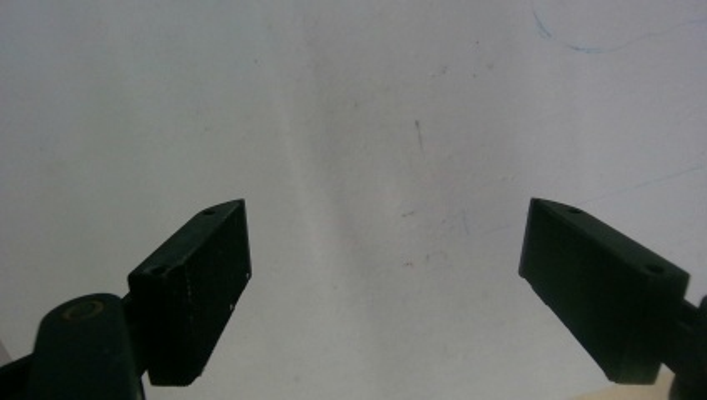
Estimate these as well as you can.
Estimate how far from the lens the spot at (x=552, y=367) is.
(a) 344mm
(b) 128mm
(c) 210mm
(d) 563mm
c
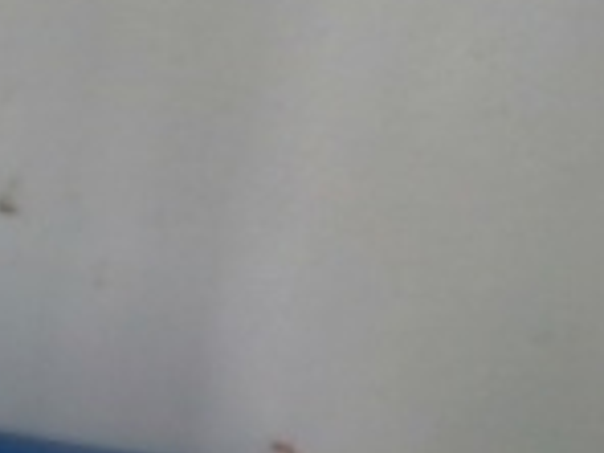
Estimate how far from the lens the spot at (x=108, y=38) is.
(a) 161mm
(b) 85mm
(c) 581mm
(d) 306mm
d
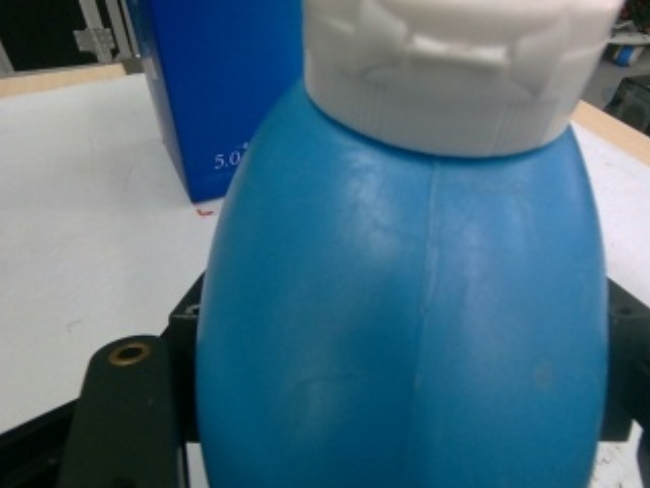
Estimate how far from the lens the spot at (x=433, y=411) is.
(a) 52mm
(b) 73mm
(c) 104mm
a
